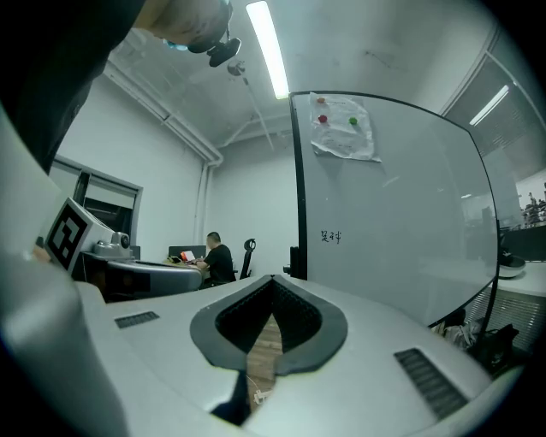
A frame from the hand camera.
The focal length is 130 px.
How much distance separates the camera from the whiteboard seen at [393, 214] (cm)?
It's about 27.1 cm away.
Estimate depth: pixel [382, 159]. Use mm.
Depth: 291 mm.
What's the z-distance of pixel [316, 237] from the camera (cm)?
I'd estimate 30.0 cm.
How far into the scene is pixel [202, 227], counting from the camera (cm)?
The depth is 242.7 cm.
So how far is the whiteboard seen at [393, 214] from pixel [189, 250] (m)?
Around 2.444 m.
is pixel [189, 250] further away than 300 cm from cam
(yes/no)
no
